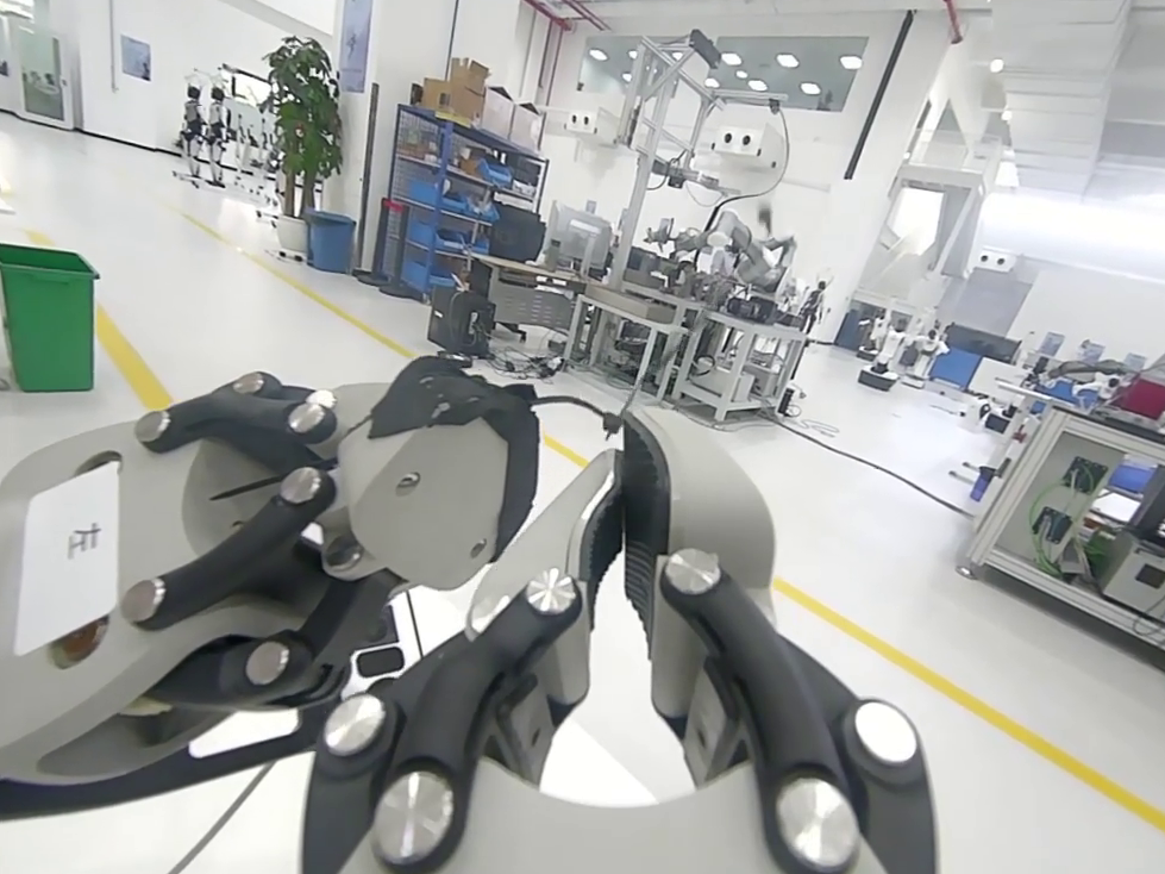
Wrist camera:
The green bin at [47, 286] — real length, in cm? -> 53 cm
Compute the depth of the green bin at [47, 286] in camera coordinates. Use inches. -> 70 in
